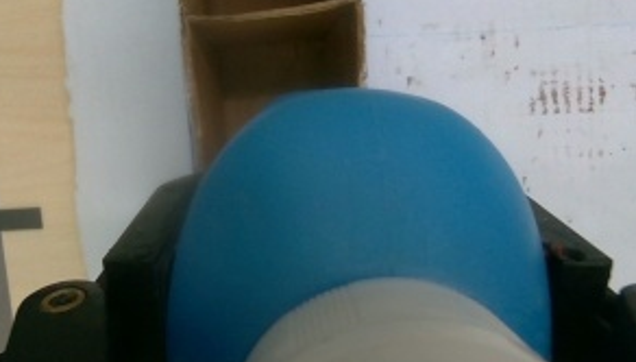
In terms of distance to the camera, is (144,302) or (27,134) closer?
(144,302)

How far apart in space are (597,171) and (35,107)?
1.821 feet

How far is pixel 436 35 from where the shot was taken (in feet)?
1.408

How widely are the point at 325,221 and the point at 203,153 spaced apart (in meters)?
0.218

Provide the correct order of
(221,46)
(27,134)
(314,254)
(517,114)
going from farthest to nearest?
(517,114), (27,134), (221,46), (314,254)

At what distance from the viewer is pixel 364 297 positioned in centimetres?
6.3

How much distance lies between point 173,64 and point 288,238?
0.395 m

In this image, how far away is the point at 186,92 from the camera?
0.429m

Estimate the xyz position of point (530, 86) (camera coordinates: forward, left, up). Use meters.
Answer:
(0.475, -0.207, 0.093)

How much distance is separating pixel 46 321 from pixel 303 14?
22.9 cm

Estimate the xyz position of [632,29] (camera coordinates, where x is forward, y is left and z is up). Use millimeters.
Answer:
(479, -307, 148)

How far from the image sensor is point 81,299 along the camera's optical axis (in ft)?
0.228

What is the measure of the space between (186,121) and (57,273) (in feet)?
0.652

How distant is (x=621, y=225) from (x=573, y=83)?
0.158 metres

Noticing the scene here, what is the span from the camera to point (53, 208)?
43.9cm

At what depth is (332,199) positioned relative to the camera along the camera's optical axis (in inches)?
2.82

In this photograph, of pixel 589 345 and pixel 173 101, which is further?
pixel 173 101

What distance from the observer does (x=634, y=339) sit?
68 millimetres

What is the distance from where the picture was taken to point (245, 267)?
70 mm

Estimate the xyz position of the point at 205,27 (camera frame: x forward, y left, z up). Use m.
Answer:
(0.269, 0.065, 0.089)

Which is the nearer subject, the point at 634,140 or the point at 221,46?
the point at 221,46

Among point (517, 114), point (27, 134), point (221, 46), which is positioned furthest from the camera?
point (517, 114)

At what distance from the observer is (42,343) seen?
0.198ft
